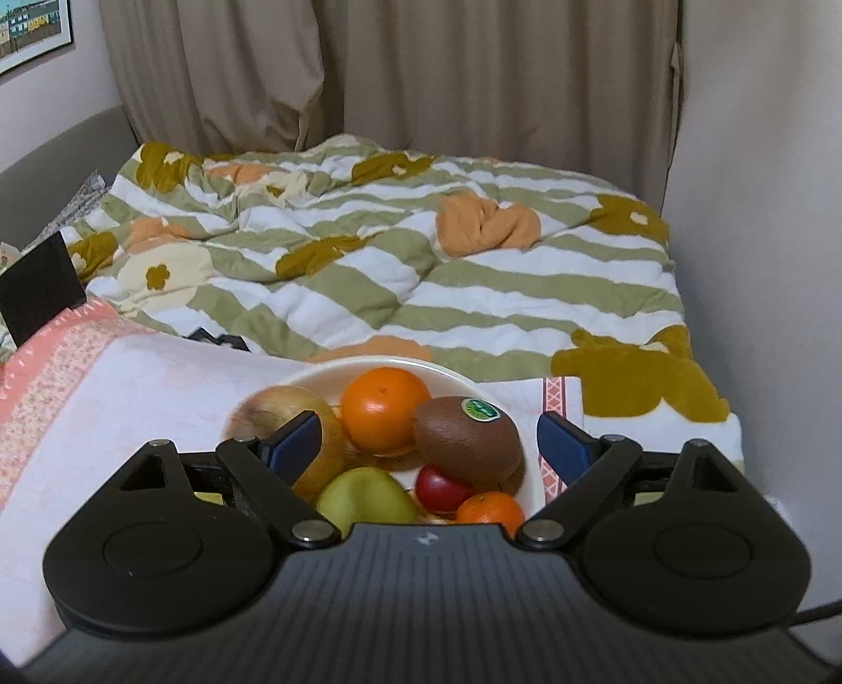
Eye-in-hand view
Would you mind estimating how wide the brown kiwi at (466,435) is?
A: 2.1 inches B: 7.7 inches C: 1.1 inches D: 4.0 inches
A
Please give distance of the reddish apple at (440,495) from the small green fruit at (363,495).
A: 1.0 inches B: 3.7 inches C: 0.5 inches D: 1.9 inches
D
